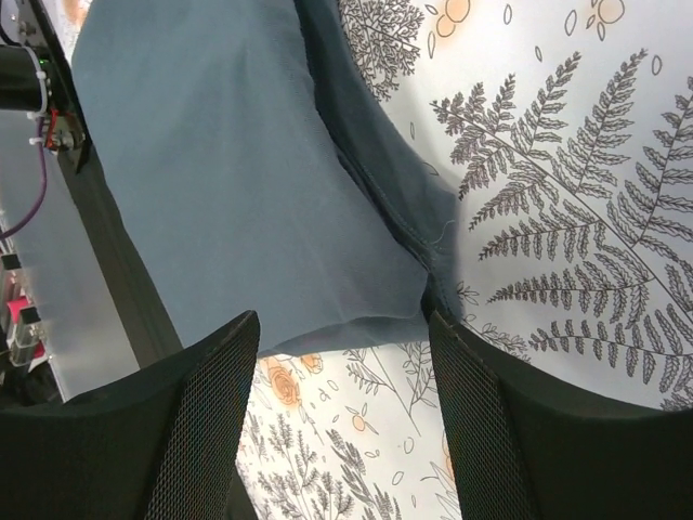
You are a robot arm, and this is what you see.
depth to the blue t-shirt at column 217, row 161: 21.3 cm
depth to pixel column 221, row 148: 20.9 cm
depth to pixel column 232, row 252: 22.9 cm
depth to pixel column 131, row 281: 42.3 cm
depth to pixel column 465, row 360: 10.5 cm
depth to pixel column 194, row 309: 26.5 cm
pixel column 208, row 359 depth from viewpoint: 9.8 cm
